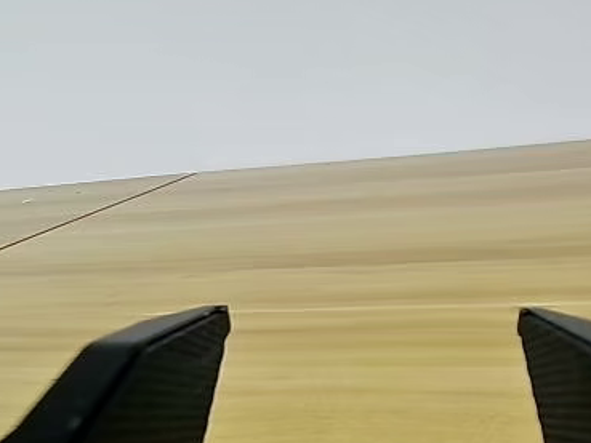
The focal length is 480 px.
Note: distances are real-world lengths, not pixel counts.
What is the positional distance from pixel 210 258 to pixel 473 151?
0.357m

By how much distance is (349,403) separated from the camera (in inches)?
7.27

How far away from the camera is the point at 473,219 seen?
363mm

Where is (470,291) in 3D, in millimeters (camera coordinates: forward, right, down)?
(261, 98, 40)

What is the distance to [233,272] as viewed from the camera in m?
0.339

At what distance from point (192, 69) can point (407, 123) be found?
27.1cm

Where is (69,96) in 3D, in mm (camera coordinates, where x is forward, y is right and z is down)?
(684, -284, -157)

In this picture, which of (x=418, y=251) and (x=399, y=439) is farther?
(x=418, y=251)

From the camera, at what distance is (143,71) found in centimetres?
64.9

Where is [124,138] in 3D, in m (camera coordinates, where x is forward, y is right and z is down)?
(0.688, -0.221, -0.107)

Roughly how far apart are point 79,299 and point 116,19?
41.7 cm

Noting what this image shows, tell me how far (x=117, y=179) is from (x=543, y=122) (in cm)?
55.8

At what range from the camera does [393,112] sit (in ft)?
1.918

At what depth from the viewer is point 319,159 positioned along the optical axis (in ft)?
2.070

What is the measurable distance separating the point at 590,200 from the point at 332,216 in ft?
0.691

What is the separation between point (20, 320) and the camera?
0.325m

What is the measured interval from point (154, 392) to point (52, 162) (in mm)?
728

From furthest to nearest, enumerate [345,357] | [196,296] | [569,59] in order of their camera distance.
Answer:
[569,59], [196,296], [345,357]

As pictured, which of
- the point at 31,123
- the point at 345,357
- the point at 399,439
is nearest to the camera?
the point at 399,439

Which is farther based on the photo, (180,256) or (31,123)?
(31,123)

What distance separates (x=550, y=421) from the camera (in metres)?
0.079

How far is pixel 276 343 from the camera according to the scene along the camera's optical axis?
0.240 metres

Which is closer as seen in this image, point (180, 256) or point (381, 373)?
point (381, 373)
